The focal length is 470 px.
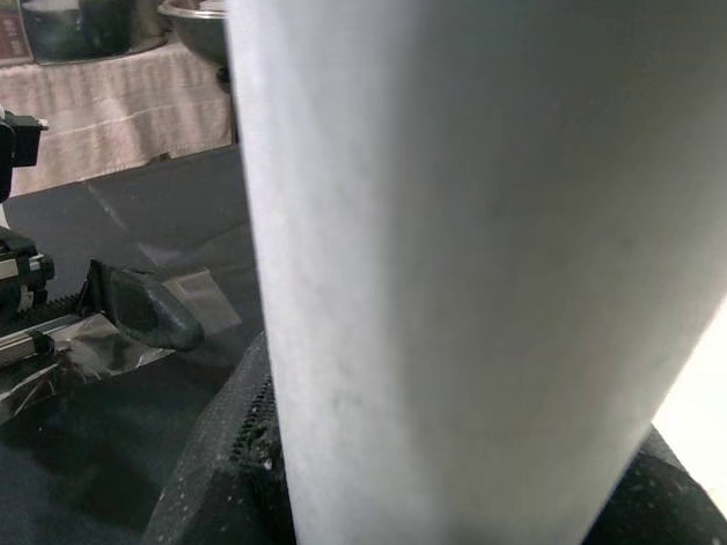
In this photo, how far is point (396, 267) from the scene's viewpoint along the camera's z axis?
0.049 meters

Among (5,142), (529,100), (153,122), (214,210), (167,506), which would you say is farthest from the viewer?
(153,122)

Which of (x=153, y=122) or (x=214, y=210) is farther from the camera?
(x=153, y=122)

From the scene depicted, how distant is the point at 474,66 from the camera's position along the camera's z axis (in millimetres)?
42

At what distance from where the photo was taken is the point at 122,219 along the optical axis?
1.438ft

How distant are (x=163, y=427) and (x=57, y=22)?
61.9 cm

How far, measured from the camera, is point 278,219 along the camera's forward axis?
0.175 feet

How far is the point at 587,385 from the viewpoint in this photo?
55mm

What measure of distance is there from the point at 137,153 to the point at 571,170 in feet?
2.617

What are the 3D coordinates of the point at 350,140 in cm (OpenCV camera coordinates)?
(-0.1, -1.3, 4.6)

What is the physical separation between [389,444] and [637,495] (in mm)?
37

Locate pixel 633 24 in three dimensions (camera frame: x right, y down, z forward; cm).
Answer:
(2.3, -2.1, 3.9)

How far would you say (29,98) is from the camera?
61.9 centimetres

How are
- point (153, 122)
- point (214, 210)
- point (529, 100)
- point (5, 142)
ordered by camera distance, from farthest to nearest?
point (153, 122), point (214, 210), point (5, 142), point (529, 100)

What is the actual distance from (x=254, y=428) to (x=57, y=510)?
23.0 centimetres

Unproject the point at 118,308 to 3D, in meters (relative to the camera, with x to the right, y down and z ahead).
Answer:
(-0.121, 0.018, 0.229)

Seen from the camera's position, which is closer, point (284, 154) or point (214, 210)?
point (284, 154)

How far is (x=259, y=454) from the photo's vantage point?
65mm

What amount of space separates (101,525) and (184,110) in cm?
66.5

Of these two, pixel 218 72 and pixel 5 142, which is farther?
pixel 218 72

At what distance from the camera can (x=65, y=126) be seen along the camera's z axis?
2.145ft

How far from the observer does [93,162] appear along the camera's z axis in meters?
0.690

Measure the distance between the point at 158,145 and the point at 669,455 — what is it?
2.635 feet
